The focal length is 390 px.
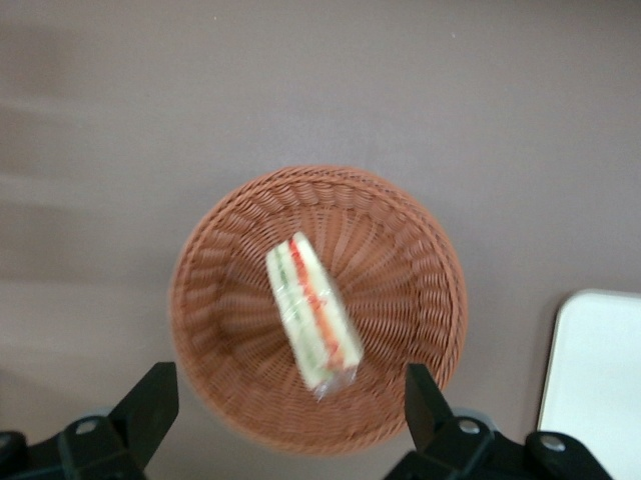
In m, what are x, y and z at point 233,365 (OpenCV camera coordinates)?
(-0.098, 0.132, 0.426)

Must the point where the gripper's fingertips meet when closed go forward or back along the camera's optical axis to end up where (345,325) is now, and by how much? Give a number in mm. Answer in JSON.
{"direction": "forward", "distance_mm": 158}

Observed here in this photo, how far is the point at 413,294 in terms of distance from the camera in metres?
0.42

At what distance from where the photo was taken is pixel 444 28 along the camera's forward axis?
16.11 inches

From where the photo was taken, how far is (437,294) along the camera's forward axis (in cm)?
39.5

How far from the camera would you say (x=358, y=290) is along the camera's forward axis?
42.0 centimetres

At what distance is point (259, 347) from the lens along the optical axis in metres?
0.43

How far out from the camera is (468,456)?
92mm

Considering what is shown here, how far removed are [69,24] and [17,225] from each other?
0.738ft

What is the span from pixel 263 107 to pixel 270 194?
10.5 centimetres

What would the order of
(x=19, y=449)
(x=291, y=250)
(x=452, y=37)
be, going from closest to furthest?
(x=19, y=449) < (x=291, y=250) < (x=452, y=37)

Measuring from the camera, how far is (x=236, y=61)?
0.41 m

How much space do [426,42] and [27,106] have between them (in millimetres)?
434

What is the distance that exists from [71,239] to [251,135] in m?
0.23

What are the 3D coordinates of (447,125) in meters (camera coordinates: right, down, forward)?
(0.134, -0.129, 0.418)

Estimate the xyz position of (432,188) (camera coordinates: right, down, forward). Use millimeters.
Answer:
(119, -62, 424)

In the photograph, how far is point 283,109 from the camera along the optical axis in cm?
41.7

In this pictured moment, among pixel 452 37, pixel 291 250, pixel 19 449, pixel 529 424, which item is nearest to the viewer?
pixel 19 449

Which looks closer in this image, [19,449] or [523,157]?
[19,449]

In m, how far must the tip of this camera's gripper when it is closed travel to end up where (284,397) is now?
0.29

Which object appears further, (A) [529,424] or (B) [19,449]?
(A) [529,424]

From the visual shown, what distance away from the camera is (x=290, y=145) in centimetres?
42.0

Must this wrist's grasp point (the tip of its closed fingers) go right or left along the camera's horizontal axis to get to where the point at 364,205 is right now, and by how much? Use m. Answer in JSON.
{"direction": "right", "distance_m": 0.054}

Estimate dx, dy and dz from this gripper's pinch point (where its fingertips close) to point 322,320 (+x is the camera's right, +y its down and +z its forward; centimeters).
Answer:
(1.1, 0.9, 15.5)

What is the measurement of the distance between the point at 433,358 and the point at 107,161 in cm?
40.6

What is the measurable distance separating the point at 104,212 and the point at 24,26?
209mm

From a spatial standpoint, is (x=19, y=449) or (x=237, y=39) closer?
(x=19, y=449)
